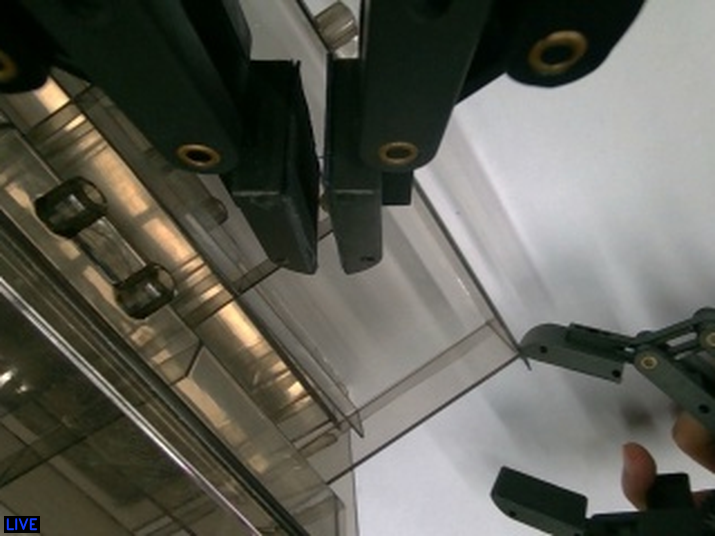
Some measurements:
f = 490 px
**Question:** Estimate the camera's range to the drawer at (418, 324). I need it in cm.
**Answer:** around 22.7cm

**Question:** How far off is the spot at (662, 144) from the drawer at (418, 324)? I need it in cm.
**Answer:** around 13.2cm

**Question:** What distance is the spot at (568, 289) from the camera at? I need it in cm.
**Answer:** around 22.6cm

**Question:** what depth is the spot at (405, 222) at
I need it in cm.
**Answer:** around 20.8cm

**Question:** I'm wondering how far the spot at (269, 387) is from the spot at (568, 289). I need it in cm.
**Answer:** around 14.4cm

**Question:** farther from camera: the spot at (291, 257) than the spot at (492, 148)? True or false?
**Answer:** false

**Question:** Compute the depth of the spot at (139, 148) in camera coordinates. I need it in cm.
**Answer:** around 16.2cm

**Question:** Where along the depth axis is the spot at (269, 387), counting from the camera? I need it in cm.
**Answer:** around 18.0cm

